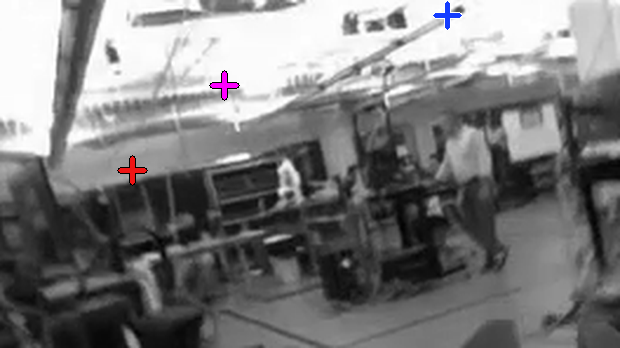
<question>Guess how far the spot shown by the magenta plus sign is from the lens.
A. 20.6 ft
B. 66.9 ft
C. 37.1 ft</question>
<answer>A.</answer>
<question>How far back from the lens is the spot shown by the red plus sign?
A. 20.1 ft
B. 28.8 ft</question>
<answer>A.</answer>
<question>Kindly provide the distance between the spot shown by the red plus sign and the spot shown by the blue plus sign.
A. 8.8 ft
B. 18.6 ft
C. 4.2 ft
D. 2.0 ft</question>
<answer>A.</answer>
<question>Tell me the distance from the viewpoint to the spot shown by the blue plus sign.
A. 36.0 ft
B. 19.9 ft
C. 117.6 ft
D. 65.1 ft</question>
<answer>B.</answer>
